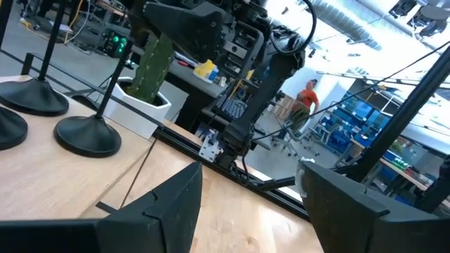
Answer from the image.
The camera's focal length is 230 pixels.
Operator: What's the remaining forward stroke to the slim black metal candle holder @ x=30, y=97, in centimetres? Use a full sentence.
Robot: To be level with the slim black metal candle holder @ x=30, y=97, the gripper must still advance 14.9 centimetres.
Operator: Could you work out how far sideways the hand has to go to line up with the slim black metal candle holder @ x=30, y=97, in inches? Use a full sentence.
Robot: I need to move sideways to line up with the slim black metal candle holder @ x=30, y=97, and the move is 9.0 inches to the left.
